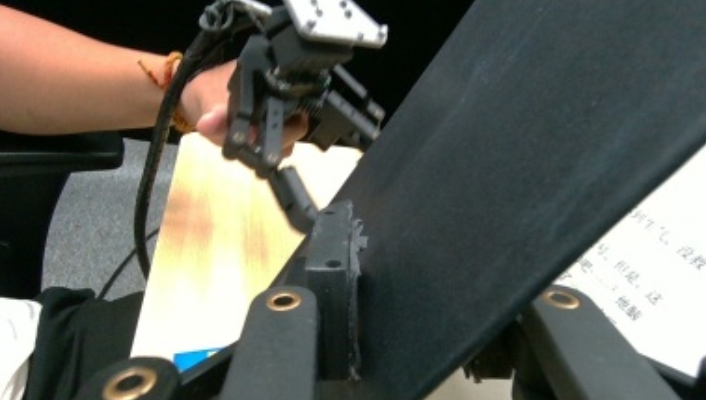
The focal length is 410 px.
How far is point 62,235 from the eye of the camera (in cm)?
117.6

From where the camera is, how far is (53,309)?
0.35m

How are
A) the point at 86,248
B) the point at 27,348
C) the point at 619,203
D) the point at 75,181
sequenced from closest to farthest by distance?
the point at 619,203 < the point at 27,348 < the point at 86,248 < the point at 75,181

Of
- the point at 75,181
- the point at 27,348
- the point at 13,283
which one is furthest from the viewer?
the point at 75,181

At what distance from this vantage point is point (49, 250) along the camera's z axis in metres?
1.12

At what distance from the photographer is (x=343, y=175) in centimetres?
53.5

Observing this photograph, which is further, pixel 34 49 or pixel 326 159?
pixel 326 159

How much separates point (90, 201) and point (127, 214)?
12.9 cm

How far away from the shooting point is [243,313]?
1.071 feet

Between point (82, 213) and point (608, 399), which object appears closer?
point (608, 399)

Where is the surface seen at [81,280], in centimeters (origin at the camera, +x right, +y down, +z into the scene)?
(-71.3, 21.1, 106.9)

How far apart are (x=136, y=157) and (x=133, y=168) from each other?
8.2 cm

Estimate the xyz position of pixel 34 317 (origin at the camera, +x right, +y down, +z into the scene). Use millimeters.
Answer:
(-262, 97, 336)

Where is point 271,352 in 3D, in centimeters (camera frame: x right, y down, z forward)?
(-1.2, 2.2, 5.7)

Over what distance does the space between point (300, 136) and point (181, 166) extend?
0.24 meters

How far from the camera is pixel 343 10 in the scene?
23.1cm

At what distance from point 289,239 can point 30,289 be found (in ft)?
1.18

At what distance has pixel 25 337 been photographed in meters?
0.31

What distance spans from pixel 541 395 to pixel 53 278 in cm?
128.5

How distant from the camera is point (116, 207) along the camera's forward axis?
132.5 centimetres

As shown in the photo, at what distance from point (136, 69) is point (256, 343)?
32.9 centimetres

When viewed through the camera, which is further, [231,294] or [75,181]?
[75,181]

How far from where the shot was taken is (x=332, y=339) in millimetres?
77
